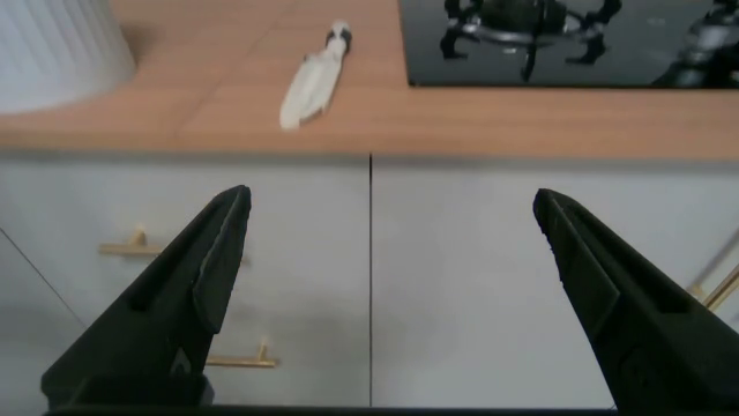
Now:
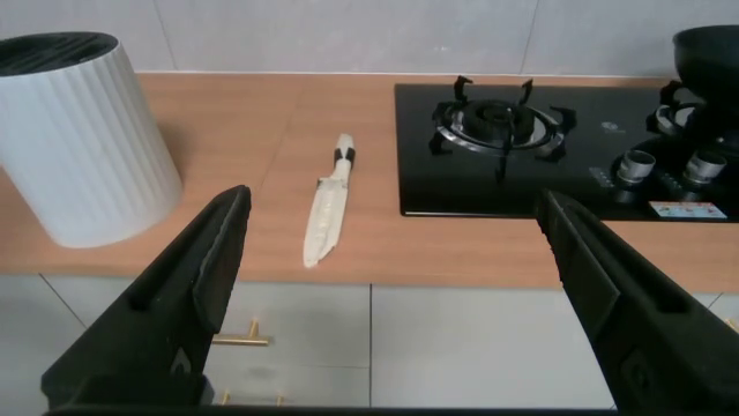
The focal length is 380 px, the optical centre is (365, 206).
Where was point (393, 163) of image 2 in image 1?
[398, 47]
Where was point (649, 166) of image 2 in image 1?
[725, 33]
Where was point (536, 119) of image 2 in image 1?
[568, 15]
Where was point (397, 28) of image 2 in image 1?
out of view
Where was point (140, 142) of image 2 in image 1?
out of view
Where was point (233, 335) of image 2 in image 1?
hidden
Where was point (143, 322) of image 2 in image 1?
on the gripper
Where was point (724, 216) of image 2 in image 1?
out of view
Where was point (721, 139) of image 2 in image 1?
out of view
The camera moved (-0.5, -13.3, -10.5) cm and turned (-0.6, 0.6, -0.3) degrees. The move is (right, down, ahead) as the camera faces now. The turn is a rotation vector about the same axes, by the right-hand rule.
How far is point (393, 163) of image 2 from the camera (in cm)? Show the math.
In image 1: (398, 47)
Lens distortion: small
With the camera's turn undone = (398, 47) rotated by (0.6, -0.6, 0.3) degrees = (395, 43)
Parallax in y = 43 - 163 = -120 px
Pixels from centre = 43 - 206 = -163 px
Depth = (focal length * move down - pixels from centre * move ahead) / parallax = (380 * (-13.3) - (-163) * (-10.5)) / (-120) = (-5054 - 1711.5) / (-120) = -6765.5 / (-120) = 56.4 cm
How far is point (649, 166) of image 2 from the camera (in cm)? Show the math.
In image 1: (725, 33)
Lens distortion: small
With the camera's turn undone = (725, 33) rotated by (0.6, -0.6, 0.3) degrees = (720, 32)
Parallax in y = 32 - 166 = -134 px
Pixels from centre = 32 - 206 = -174 px
Depth = (focal length * move down - pixels from centre * move ahead) / parallax = (380 * (-13.3) - (-174) * (-10.5)) / (-134) = (-5054 - 1827) / (-134) = -6881 / (-134) = 51.4 cm
